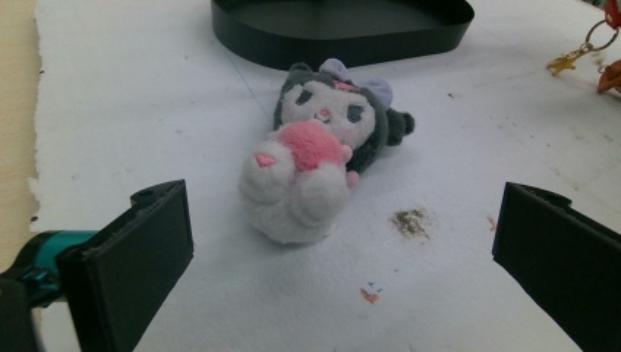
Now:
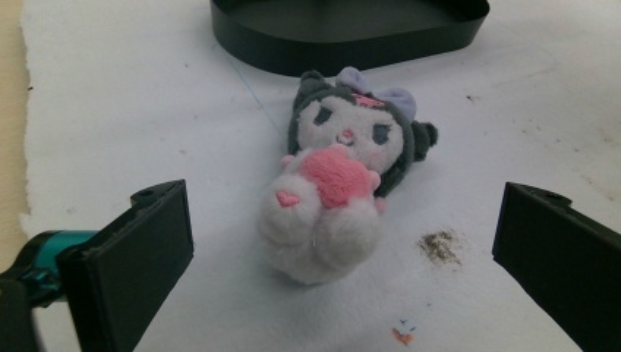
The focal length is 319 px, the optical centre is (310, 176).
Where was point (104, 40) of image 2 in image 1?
[111, 32]
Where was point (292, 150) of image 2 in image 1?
[275, 127]
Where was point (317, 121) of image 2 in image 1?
[298, 101]
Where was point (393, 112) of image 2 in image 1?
[368, 96]
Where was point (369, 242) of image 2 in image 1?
[336, 200]
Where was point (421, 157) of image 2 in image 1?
[395, 141]
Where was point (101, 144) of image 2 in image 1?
[104, 122]
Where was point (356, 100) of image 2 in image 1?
[335, 85]
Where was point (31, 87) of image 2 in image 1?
[42, 70]
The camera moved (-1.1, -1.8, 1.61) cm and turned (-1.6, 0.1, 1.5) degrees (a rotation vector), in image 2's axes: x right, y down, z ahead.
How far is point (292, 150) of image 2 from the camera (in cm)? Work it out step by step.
Match in image 1: (275, 127)
Lens distortion: small
With the camera's turn undone = (275, 127) rotated by (1.6, -0.1, -1.5) degrees = (273, 119)
Disparity in y = 119 - 150 = -31 px
Pixels from centre = 119 - 176 = -57 px
Depth = (focal length × move down - pixels from centre × move ahead) / disparity = (319 × (-1.8) - (-57) × 1.61) / (-31) = (-574.2 - (-91.77)) / (-31) = -482.43 / (-31) = 15.6 cm
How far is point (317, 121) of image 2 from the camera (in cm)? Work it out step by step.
Match in image 1: (298, 101)
Lens distortion: small
With the camera's turn undone = (298, 101) rotated by (1.6, -0.1, -1.5) degrees = (295, 92)
Disparity in y = 92 - 121 = -29 px
Pixels from centre = 92 - 176 = -84 px
Depth = (focal length × move down - pixels from centre × move ahead) / disparity = (319 × (-1.8) - (-84) × 1.61) / (-29) = (-574.2 - (-135.24)) / (-29) = -438.96 / (-29) = 15.1 cm
